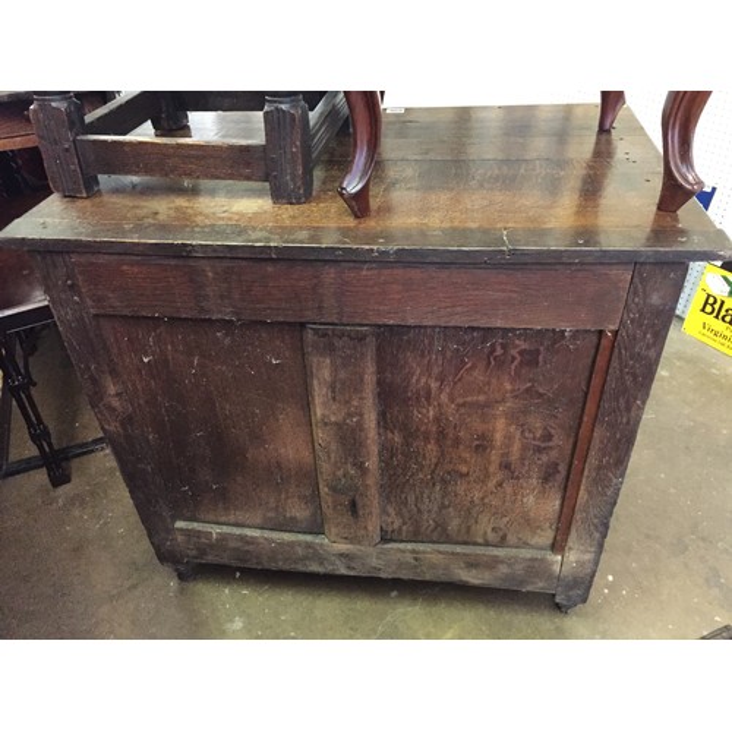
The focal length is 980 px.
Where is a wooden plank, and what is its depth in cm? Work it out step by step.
Pixel: (359, 290)
Edges: (87, 286), (622, 299)
Size in the image = sqrt((622 - 87)**2 + (299 - 286)**2) = 535 px
Real size ~ 91.3 cm
Distance from the camera = focal length * real size / size in the image = 980 * 91.3 / 535 = 167.2 cm
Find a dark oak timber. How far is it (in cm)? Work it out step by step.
Pixel: (618, 422)
Edges: (565, 606), (662, 267)
Size in the image = sqrt((662 - 565)**2 + (606 - 267)**2) = 353 px
Real size ~ 63.4 cm
Distance from the camera = focal length * real size / size in the image = 980 * 63.4 / 353 = 176.0 cm
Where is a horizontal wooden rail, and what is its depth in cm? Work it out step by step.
Pixel: (369, 557)
Edges: (179, 542), (557, 574)
Size in the image = sqrt((557 - 179)**2 + (574 - 542)**2) = 379 px
Real size ~ 80.9 cm
Distance from the camera = focal length * real size / size in the image = 980 * 80.9 / 379 = 209.2 cm
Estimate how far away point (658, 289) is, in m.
1.60
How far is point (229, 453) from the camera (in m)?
1.96
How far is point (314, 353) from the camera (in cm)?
175.3
